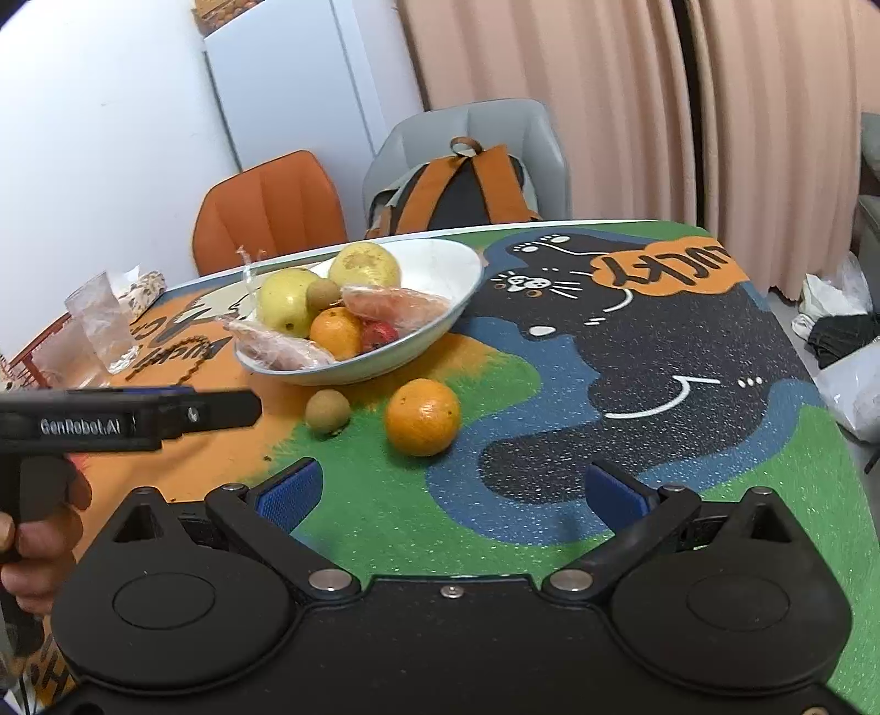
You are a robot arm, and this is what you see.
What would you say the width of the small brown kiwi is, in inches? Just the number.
1.2

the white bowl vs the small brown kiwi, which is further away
white bowl

